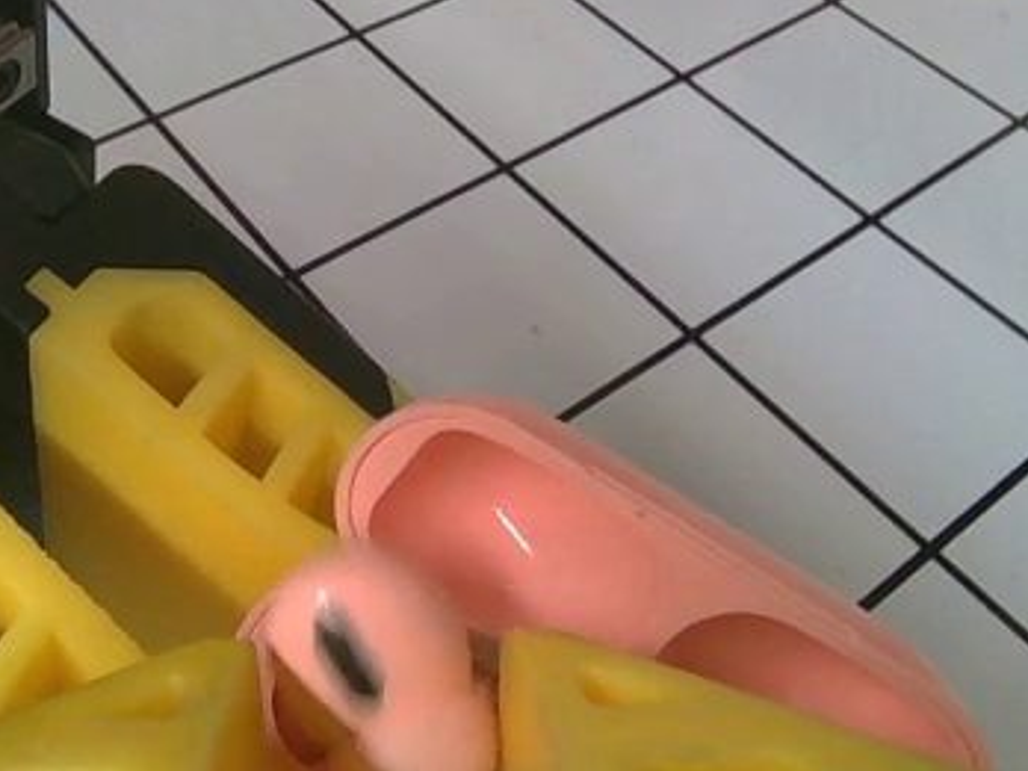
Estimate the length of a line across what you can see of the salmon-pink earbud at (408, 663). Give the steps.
Real size ≈ 1.1 cm
Edge pixels: (344, 723), (457, 619)
Size in the image = √((457 - 344)² + (723 - 619)²) = 154 px
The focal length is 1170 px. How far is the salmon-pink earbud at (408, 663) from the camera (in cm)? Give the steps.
Distance from the camera = focal length · real size / size in the image = 1170 · 1.1 / 154 = 8.4 cm
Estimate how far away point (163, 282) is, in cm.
12.3
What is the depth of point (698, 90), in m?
0.492
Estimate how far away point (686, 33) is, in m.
0.519
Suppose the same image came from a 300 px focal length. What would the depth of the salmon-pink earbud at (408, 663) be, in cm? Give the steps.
Distance from the camera = focal length · real size / size in the image = 300 · 1.1 / 154 = 2.1 cm
